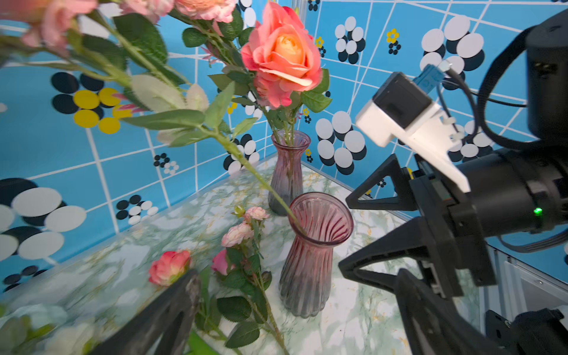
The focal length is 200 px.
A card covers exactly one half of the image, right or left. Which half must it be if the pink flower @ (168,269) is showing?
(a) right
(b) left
a
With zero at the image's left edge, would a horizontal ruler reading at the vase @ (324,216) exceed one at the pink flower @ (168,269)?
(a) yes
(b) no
a
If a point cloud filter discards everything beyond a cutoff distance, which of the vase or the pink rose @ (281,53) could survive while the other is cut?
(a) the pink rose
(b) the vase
a
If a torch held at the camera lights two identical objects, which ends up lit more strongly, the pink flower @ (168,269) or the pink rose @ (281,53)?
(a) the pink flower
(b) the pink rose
b
